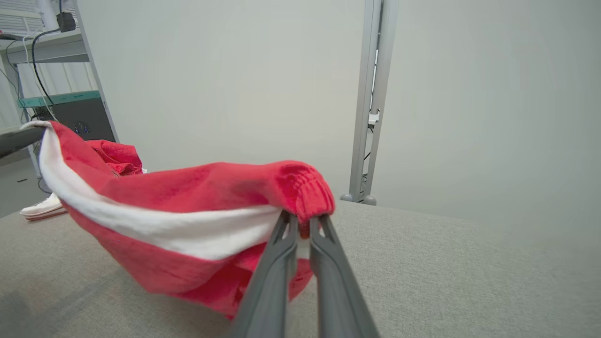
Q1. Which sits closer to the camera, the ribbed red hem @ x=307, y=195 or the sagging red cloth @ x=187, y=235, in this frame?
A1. The ribbed red hem.

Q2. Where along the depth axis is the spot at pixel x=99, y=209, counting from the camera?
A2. Approximately 141 millimeters.

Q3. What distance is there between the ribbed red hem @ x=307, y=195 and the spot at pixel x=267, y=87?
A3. Approximately 669 millimeters.

